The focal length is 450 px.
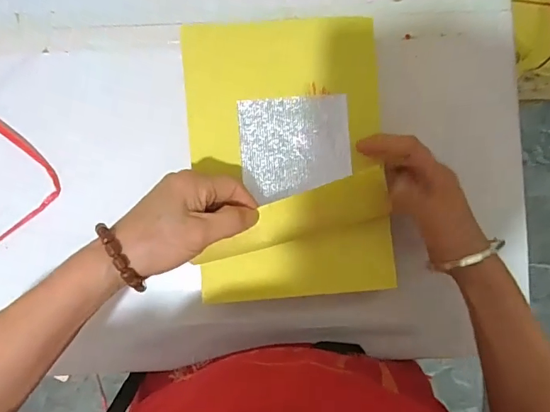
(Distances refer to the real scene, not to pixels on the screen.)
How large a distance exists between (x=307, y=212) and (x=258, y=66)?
0.131 metres

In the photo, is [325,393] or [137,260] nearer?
[325,393]

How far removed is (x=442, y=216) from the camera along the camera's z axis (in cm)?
33.5

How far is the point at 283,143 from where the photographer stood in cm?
37.4

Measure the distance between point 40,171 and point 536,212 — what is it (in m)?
1.398

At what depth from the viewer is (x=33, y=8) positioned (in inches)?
16.88

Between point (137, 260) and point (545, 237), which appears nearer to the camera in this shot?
point (137, 260)

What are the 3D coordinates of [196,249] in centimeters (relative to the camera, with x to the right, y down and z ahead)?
(-5.2, 2.9, 29.8)

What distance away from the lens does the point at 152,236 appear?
0.286m

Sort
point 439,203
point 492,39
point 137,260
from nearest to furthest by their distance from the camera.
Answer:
1. point 137,260
2. point 439,203
3. point 492,39

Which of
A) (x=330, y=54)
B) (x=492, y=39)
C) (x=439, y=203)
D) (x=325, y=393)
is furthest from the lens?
(x=492, y=39)

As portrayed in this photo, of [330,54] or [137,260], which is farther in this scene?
[330,54]

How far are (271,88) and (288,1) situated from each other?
0.414ft

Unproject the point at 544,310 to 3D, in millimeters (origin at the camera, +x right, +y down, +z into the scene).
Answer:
(814, 315, 1351)

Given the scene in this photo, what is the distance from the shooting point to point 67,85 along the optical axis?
437 millimetres

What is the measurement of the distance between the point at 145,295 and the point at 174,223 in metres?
0.154

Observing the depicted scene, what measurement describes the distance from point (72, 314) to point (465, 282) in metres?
0.277

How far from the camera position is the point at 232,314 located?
41.4 centimetres

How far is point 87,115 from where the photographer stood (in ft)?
1.451

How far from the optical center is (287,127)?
373 mm

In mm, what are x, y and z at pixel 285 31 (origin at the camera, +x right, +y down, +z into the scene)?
(9, -145, 371)

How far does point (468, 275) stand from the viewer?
340mm

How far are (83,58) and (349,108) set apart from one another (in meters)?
0.267
